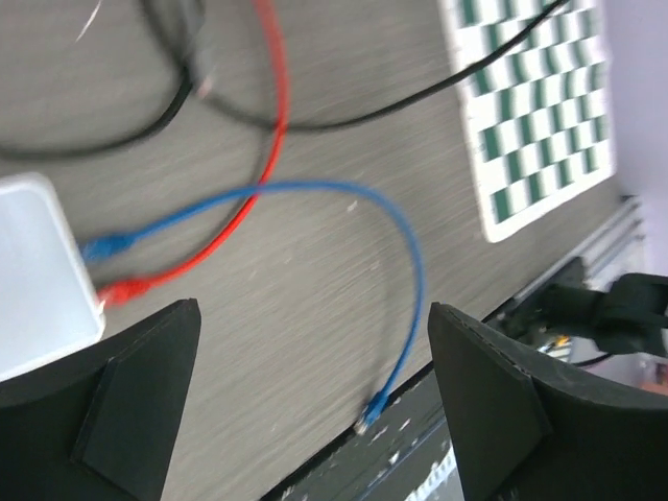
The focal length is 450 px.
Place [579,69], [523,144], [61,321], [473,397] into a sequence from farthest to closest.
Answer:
[579,69], [523,144], [61,321], [473,397]

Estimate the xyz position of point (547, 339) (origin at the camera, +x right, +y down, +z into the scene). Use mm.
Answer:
(283, 118, 603)

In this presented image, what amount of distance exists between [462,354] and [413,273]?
1.159 feet

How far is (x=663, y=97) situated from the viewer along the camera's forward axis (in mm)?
670

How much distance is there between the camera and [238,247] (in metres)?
0.348

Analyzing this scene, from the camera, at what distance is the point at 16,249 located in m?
0.244

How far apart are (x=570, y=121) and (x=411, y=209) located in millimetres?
333

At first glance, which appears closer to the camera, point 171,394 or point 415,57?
point 171,394

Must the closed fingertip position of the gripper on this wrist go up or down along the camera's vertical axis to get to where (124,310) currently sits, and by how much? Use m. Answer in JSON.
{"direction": "down", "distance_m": 0.022}

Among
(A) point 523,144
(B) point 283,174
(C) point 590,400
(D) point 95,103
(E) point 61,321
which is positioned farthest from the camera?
(A) point 523,144

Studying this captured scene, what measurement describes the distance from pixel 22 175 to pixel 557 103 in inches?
24.24

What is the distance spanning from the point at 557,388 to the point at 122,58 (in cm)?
31.7

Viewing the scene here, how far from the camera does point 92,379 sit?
8.0 cm

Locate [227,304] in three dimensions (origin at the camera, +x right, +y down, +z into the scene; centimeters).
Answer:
(-8.3, 4.1, 34.5)

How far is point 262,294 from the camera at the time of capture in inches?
14.26

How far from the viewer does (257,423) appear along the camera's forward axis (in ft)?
1.199

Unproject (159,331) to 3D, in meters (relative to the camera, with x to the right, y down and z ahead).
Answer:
(-0.043, 0.020, 0.110)

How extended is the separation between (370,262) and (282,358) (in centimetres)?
12.2

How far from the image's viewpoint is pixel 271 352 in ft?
1.214

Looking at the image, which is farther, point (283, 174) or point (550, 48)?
point (550, 48)

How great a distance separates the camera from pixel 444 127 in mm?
479

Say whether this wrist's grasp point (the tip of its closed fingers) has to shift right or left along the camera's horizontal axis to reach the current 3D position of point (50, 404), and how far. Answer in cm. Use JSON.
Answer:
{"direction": "left", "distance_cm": 3.5}

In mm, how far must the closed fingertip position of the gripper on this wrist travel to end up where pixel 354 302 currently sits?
273

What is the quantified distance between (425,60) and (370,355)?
30.1cm

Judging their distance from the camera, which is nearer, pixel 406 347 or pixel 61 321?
pixel 61 321

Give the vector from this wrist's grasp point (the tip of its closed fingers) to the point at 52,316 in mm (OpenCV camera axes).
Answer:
(-156, 20, 107)

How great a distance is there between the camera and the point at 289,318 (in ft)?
1.241
